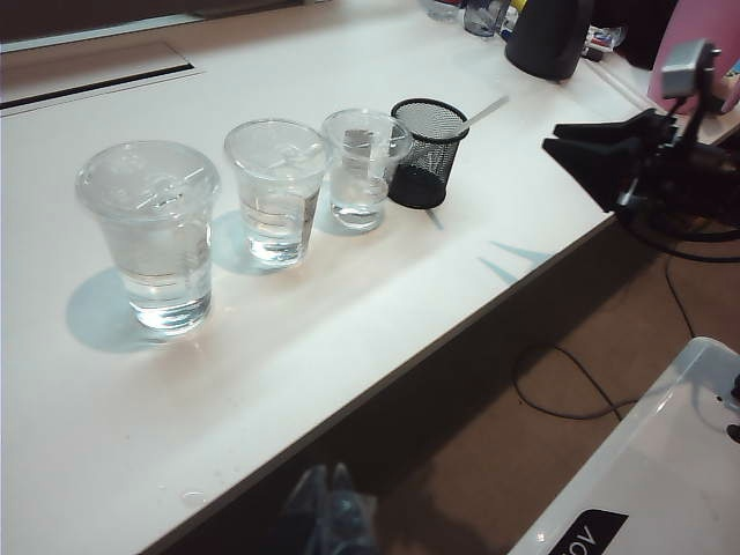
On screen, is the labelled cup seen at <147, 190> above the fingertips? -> Yes.
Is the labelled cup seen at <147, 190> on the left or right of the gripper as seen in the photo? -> The side of the gripper that the labelled cup seen at <147, 190> is on is the left.
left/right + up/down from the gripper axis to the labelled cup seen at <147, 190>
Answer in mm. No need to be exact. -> To center the labelled cup seen at <147, 190> on the tool axis, the gripper moves 159 millimetres to the left and 48 millimetres down.
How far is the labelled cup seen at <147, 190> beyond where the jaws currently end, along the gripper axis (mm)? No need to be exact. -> Along the tool axis, the labelled cup seen at <147, 190> sits beyond the tool tip by 293 millimetres.
